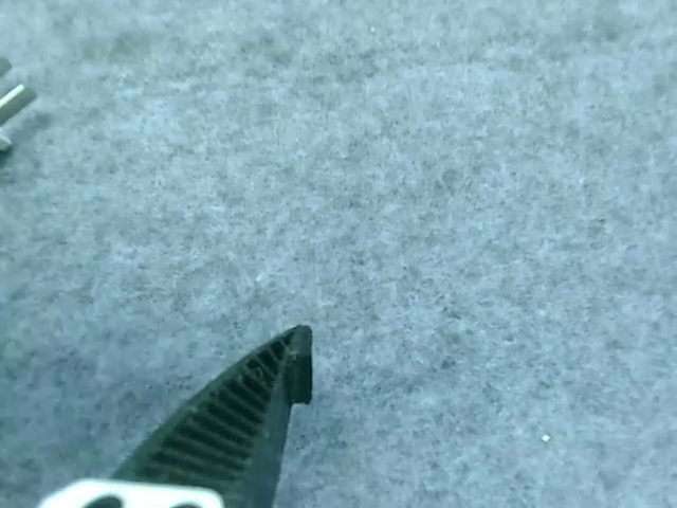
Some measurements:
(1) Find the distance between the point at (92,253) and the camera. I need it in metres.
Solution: 0.133 m.
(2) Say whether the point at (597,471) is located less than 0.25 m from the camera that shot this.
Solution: Yes.
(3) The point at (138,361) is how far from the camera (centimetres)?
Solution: 12.9 cm.
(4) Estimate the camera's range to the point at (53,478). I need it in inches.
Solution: 4.8 in.
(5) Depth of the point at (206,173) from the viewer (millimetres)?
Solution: 140 mm.
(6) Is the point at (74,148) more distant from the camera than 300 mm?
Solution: No.
